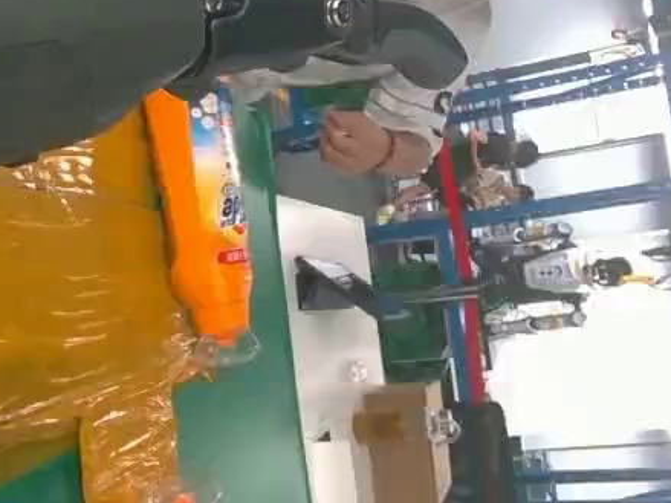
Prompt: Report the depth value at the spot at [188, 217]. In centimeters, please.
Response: 56.1 cm

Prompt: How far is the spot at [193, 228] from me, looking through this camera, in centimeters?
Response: 56.1 cm

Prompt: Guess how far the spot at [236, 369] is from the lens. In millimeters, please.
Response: 718 mm

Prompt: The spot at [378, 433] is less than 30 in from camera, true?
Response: no

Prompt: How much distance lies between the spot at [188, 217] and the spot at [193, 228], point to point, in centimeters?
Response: 1.0 cm

